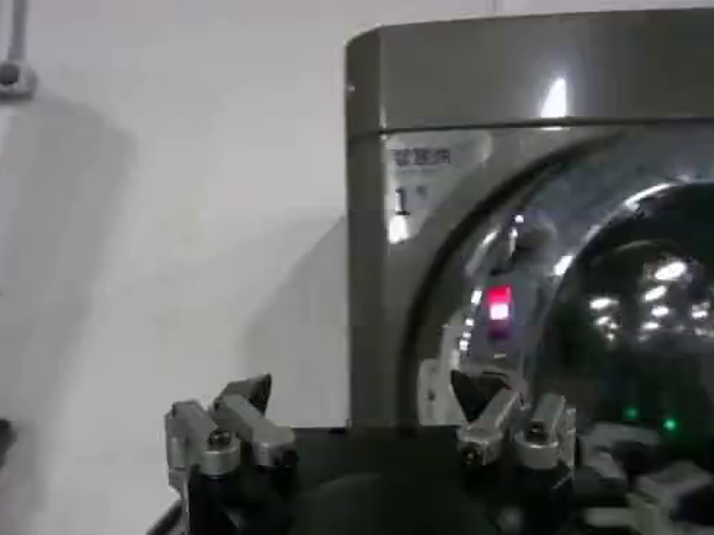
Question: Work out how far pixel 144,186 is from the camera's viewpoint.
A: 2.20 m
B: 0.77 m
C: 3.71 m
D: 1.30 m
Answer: D

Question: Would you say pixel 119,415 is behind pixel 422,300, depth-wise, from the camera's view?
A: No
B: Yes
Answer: B

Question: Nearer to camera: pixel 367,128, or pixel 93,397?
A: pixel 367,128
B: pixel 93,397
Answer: A

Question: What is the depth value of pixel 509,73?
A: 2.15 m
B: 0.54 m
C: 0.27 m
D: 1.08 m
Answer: B

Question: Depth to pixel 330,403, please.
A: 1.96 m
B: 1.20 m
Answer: B

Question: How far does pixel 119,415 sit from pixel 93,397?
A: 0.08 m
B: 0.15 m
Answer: A

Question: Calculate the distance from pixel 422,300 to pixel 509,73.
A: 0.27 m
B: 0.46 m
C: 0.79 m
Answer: A

